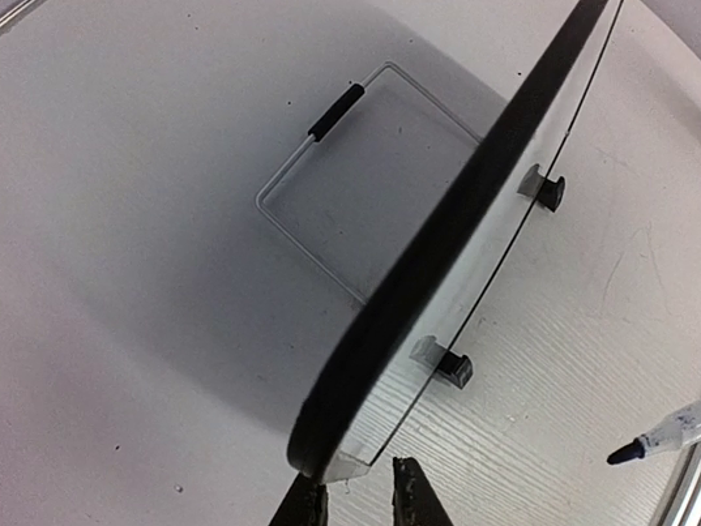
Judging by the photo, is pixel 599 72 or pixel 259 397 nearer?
pixel 259 397

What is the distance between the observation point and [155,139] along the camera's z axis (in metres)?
0.277

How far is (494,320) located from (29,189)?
33.3cm

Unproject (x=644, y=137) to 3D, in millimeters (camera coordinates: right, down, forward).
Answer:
(302, -127, 376)

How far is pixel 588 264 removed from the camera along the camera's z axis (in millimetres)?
317

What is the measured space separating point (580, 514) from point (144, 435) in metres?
0.301

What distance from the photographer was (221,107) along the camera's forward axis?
0.292m

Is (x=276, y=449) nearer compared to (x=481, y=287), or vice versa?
(x=276, y=449)

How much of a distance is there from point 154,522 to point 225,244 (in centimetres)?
17.6

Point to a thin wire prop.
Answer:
[334, 110]

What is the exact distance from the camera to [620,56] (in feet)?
1.339

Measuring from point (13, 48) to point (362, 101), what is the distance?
30.7 cm

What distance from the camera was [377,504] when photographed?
0.789 feet

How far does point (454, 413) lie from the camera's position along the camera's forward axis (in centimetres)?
26.6

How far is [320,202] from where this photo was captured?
0.287m

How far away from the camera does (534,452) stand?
268mm

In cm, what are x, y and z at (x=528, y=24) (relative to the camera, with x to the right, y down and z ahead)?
(18.1, -24.4, 38.5)
